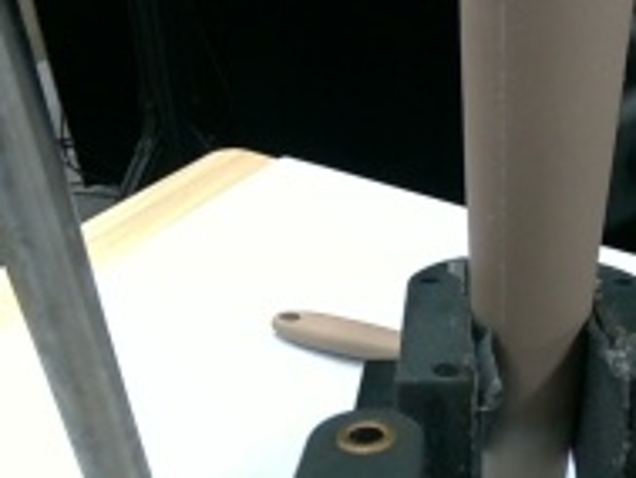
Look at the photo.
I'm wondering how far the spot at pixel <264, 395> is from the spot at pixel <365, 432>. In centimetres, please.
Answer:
35.5 cm
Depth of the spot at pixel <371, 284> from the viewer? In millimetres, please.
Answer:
501 mm
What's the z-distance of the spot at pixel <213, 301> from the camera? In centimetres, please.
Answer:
49.4 cm
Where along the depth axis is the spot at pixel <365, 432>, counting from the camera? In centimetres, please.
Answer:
7.1 cm
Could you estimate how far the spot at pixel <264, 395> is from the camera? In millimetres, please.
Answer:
417 mm
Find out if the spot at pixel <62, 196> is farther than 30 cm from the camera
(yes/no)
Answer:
no
